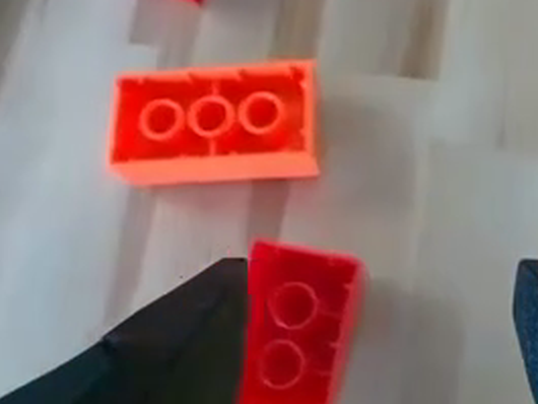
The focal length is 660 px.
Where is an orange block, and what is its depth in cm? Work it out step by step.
Position in the image: (214, 124)
Endpoints: (112, 128), (315, 118)
Span in pixels = sqrt((315 - 112)**2 + (128 - 118)**2) = 203 px
Actual span ~ 6.5 cm
Depth = focal length * actual span / span in pixels = 660 * 6.5 / 203 = 21.1 cm
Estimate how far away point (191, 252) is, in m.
0.213
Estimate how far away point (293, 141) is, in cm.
20.1
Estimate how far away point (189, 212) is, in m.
0.217
